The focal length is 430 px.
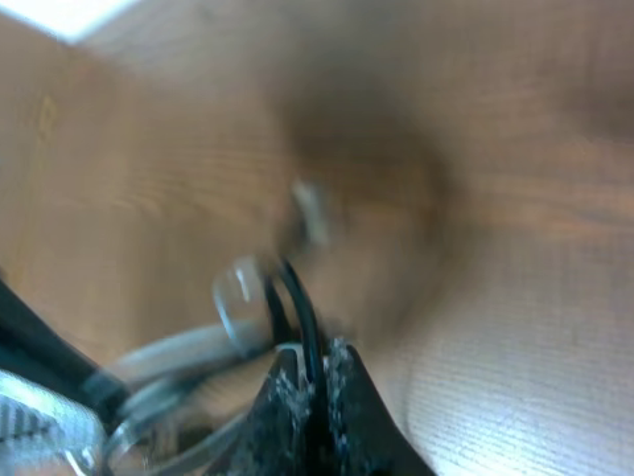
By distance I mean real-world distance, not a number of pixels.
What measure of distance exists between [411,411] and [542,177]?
0.159 metres

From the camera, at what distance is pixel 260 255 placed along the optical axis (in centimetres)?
37.8

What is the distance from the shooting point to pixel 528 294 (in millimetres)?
236

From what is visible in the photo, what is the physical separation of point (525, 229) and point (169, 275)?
0.363 m

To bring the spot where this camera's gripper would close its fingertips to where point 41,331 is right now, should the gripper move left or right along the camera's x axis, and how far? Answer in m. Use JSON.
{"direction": "left", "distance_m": 0.106}

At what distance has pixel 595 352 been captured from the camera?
0.213 meters

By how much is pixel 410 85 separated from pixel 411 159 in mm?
55

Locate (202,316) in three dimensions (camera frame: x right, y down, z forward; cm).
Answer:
(-11.2, 7.7, 41.9)

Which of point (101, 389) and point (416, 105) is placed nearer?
point (101, 389)

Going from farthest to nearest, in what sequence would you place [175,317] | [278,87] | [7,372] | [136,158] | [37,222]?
[37,222]
[136,158]
[175,317]
[278,87]
[7,372]

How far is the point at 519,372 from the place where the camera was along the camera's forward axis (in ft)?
0.766

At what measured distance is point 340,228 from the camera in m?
0.326

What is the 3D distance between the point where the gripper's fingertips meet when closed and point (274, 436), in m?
0.033

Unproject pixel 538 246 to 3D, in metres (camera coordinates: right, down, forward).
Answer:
(0.121, 0.005, 0.237)

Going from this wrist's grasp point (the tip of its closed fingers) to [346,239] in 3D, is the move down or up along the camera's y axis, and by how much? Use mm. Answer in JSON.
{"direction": "up", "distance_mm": 33}

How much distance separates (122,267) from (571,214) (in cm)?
50.0

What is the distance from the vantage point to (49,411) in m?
0.141

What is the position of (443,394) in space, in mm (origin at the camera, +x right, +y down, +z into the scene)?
(75, 94, 258)

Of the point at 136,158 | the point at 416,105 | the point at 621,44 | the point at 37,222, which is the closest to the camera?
the point at 621,44

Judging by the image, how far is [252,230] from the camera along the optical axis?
0.389 m

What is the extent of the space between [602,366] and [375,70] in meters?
0.241

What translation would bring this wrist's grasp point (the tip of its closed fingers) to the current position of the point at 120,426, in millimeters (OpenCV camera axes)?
(-68, 33, 57)

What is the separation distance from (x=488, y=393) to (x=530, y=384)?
0.024 meters

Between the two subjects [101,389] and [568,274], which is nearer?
[101,389]

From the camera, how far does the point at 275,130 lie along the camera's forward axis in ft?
1.280

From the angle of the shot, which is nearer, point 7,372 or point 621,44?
point 7,372

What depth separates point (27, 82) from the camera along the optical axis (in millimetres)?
812
